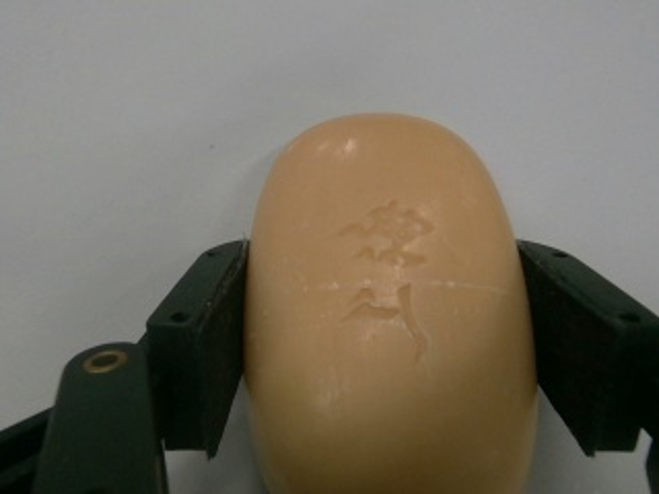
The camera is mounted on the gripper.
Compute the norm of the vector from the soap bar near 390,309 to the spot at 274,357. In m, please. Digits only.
0.021

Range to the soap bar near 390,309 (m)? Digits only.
0.073

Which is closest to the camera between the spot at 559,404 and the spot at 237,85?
spot at 559,404

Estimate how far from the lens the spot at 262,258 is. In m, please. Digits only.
0.084

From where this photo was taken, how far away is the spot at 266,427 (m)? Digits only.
0.074

